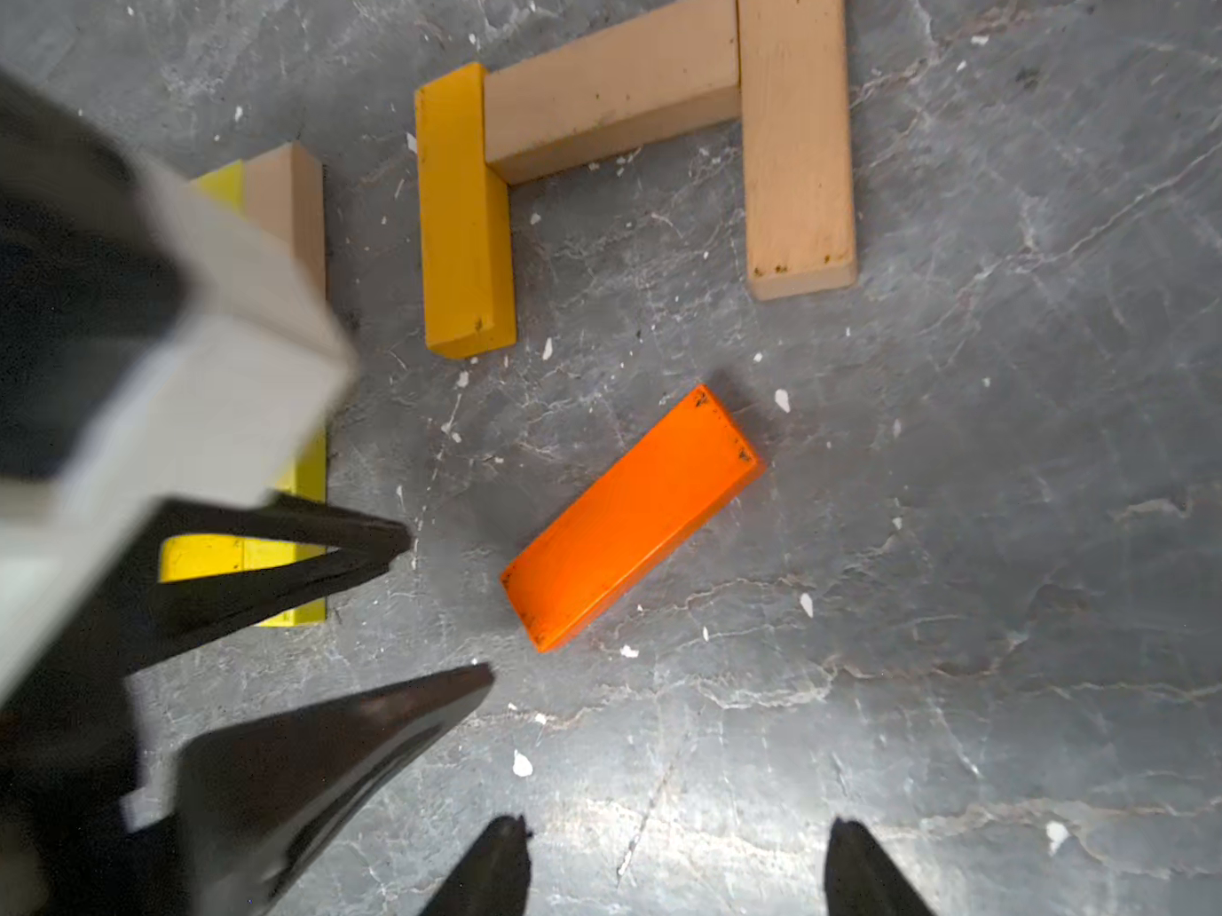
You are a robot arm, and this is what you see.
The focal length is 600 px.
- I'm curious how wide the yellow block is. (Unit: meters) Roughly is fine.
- 0.03 meters
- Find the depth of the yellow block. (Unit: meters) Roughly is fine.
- 0.21 meters
